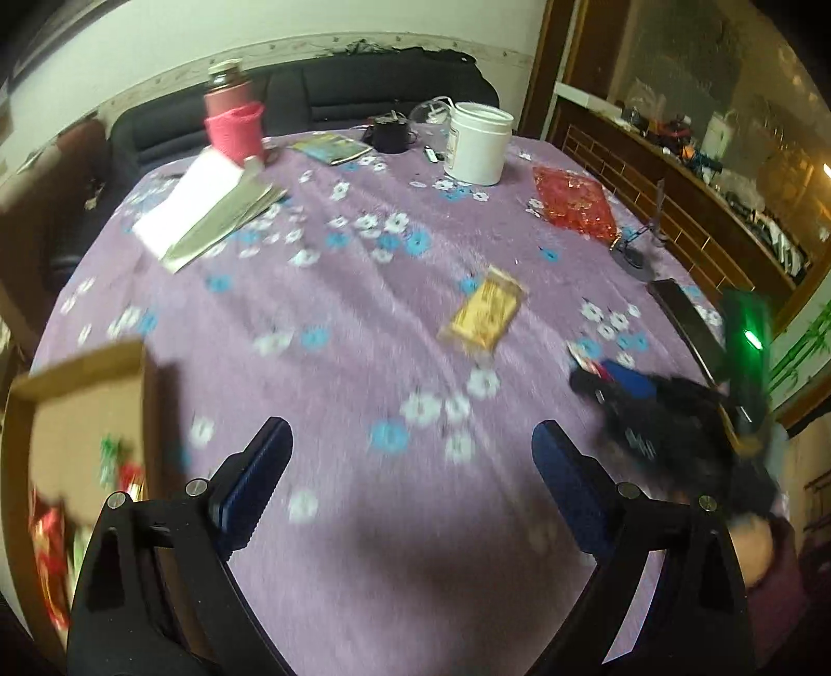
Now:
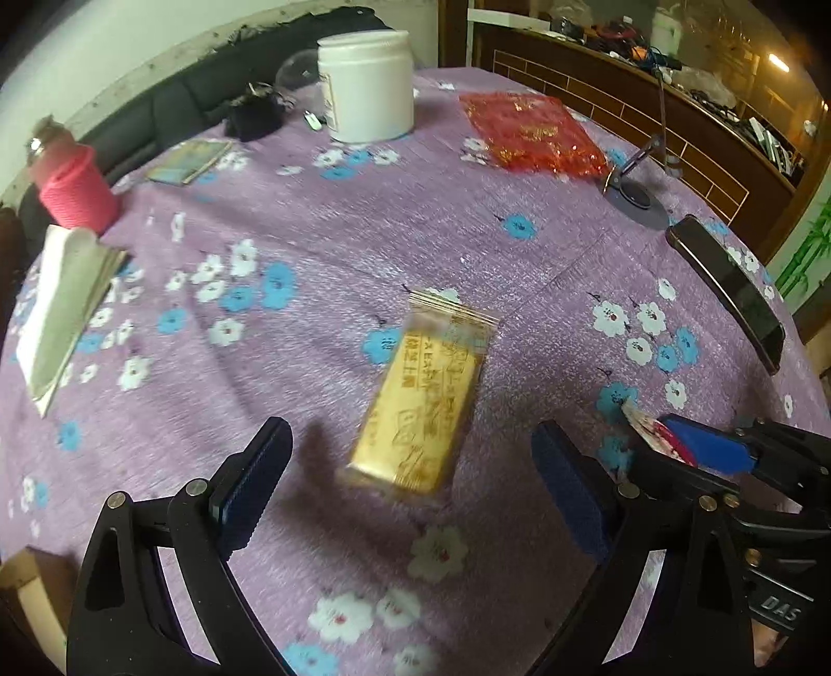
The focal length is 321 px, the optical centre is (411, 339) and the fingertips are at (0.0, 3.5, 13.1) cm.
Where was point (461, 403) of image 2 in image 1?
[506, 315]
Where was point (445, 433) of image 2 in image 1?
[498, 324]
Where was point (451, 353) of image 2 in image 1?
[506, 294]
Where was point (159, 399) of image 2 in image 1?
[325, 276]
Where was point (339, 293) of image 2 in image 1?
[453, 255]
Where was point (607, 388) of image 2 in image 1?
[581, 340]
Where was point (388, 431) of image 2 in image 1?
[471, 316]
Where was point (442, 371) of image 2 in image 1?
[500, 299]
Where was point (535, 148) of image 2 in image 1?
[572, 214]
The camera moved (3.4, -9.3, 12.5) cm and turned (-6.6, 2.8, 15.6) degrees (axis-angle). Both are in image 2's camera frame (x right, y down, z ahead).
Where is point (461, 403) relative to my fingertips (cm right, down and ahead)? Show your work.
In image 1: (506, 315)
Lens distortion: small
Corrected for the turn = (506, 315) rotated by (6.6, -2.8, -15.6) degrees = (476, 255)
Parallax in y = 255 - 403 = -148 px
Pixels from centre = 255 - 339 = -84 px
Depth = (focal length * move down - pixels from centre * move ahead) / parallax = (321 * (-9.3) - (-84) * 12.5) / (-148) = (-2985.3 - (-1050)) / (-148) = -1935.3 / (-148) = 13.1 cm
Right of the camera = (x - centre x) * depth / focal length = (461 - 411) * 13.1 / 321 = 2.0 cm
Down from the camera = (y - centre y) * depth / focal length = (403 - 339) * 13.1 / 321 = 2.6 cm
Offset = (right, down, depth) - fingertips = (2.0, 2.6, 13.1) - (0.0, 3.5, 13.1) = (2.0, -0.9, 0.0) cm
Between the fingers? maybe
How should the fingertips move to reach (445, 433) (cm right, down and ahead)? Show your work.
In image 1: (498, 324)
Lens distortion: small
Corrected for the turn = (498, 324) rotated by (6.6, -2.8, -15.6) degrees = (471, 266)
Parallax in y = 266 - 433 = -167 px
Pixels from centre = 266 - 339 = -73 px
Depth = (focal length * move down - pixels from centre * move ahead) / parallax = (321 * (-9.3) - (-73) * 12.5) / (-167) = (-2985.3 - (-912.5)) / (-167) = -2072.8 / (-167) = 12.4 cm
Right of the camera: about 1.4 cm
Down from the camera: about 3.8 cm
Offset = (right, down, depth) - fingertips = (1.4, 3.8, 12.4) - (0.0, 3.5, 13.1) = (1.4, 0.3, -0.7) cm
Between the fingers? yes
